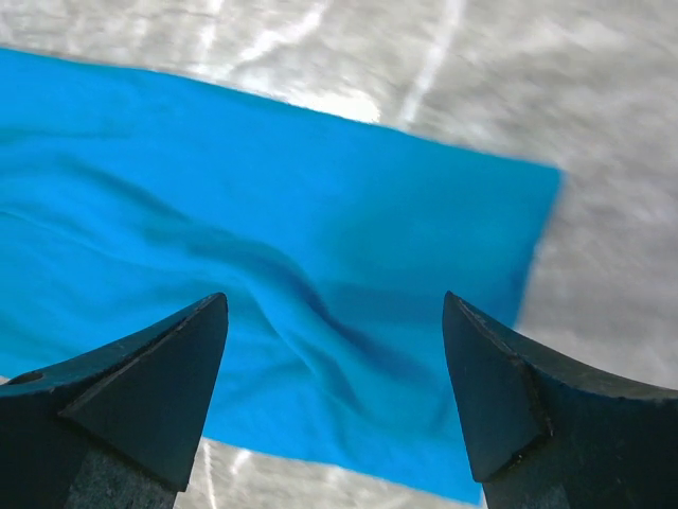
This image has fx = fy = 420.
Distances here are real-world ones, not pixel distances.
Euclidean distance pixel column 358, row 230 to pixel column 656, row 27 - 0.143 meters
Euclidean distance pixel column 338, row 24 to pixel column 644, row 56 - 0.125 meters
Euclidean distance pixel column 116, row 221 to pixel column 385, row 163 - 0.154 meters
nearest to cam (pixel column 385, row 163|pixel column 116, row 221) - pixel column 385, row 163
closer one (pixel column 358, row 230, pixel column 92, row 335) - pixel column 358, row 230
